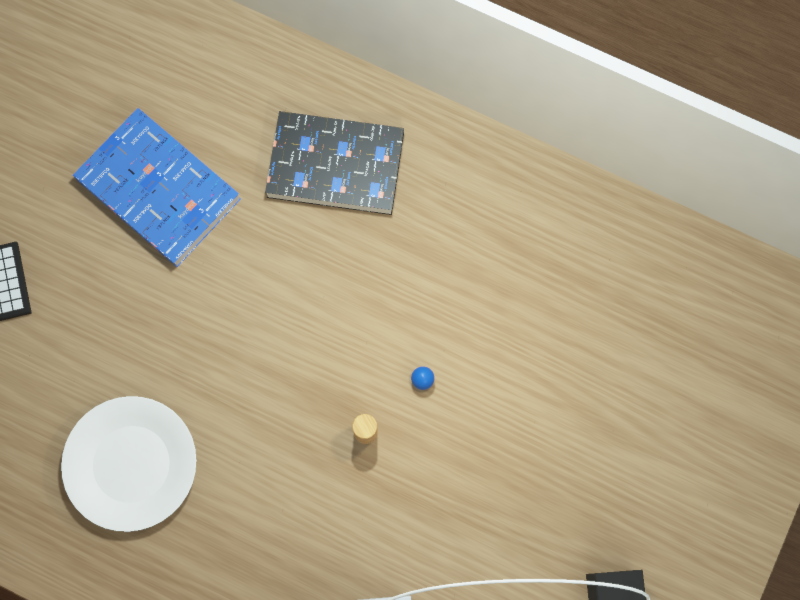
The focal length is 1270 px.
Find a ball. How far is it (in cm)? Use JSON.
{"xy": [422, 378], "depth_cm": 212.0}
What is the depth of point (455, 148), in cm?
225.0
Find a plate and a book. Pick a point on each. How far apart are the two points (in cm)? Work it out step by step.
Plate: pixel (128, 463), depth ≈ 212.2 cm
Book: pixel (157, 187), depth ≈ 219.9 cm
Offset across the image ≈ 47.0 cm
Depth offset = 219.9 - 212.2 = 7.7 cm
Total distance = √(offset across the image² + depth offset²) = √(47.0² + 7.7²) = 47.6 cm
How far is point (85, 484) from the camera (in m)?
2.108
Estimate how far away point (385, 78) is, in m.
2.279
